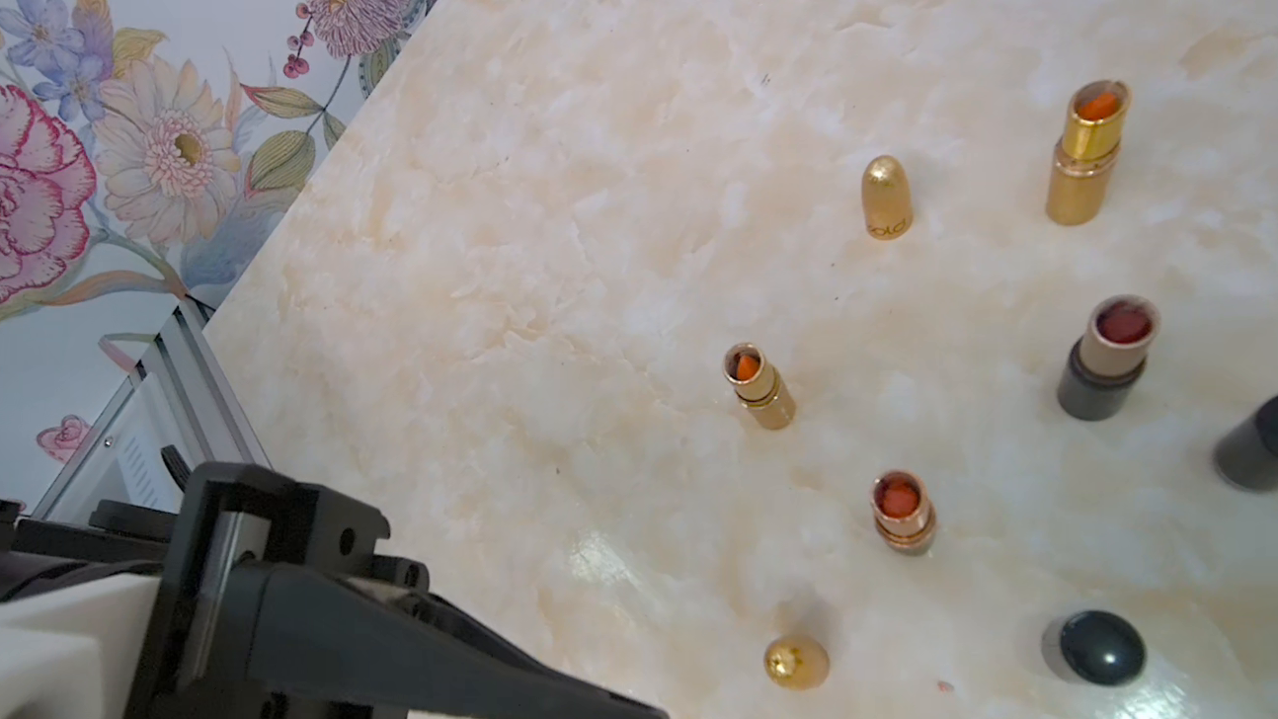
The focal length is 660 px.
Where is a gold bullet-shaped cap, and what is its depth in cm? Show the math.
Position in the image: (884, 183)
Opposite edges: (882, 156), (891, 238)
Size in pixels = √((891 - 882)² + (238 - 156)²) = 82 px
Real size ≈ 3.6 cm
Distance from the camera = focal length · real size / size in pixels = 660 · 3.6 / 82 = 29.0 cm
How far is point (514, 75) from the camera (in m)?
0.456
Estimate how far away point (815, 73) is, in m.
0.341
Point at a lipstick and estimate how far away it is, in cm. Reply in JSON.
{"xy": [1121, 331], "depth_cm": 19.7}
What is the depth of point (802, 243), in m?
0.319
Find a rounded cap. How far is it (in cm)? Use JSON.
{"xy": [1101, 647], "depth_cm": 18.8}
